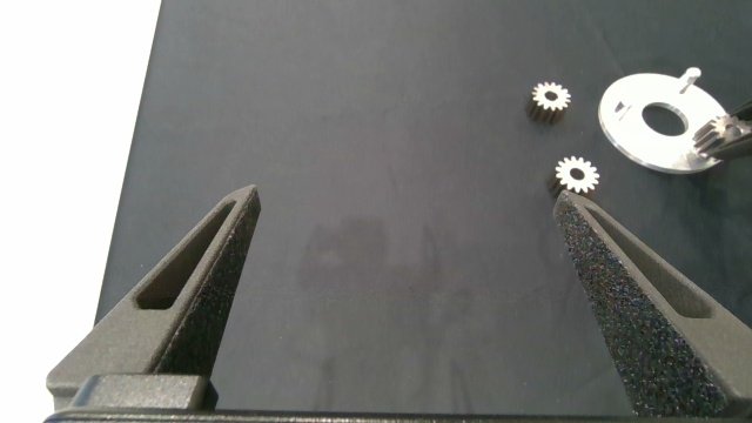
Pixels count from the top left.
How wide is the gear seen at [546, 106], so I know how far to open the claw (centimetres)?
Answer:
About 3.8 cm.
